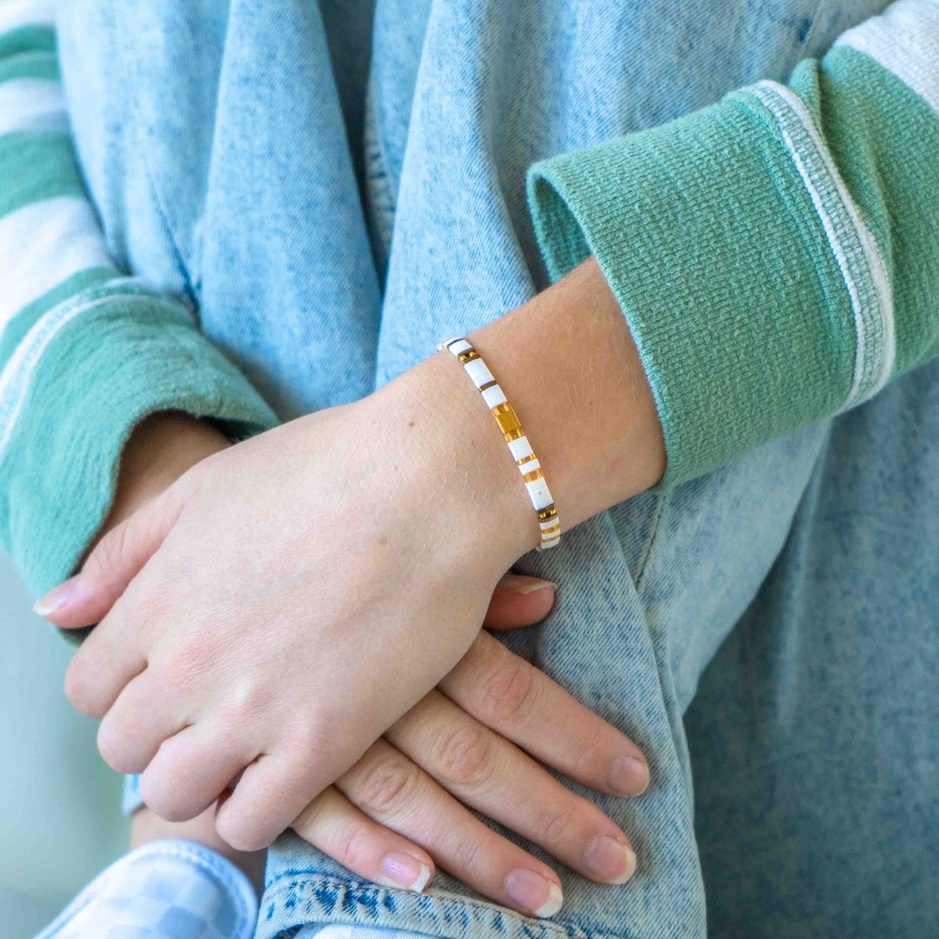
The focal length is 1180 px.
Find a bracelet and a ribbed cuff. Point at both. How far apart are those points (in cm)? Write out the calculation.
Bracelet: at (509, 437), depth: about 30.5 cm
Ribbed cuff: at (708, 276), depth: about 30.3 cm
Gap in the image plane: about 6.5 cm
Depth gap = 30.5 - 30.3 = 0.2 cm
Distance = sqrt(gap in the image plane^2 + depth gap^2) = sqrt(6.5^2 + 0.2^2) = 6.5 cm
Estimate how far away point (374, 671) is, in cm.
30.3
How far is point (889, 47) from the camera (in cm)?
32.6
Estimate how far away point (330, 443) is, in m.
0.315
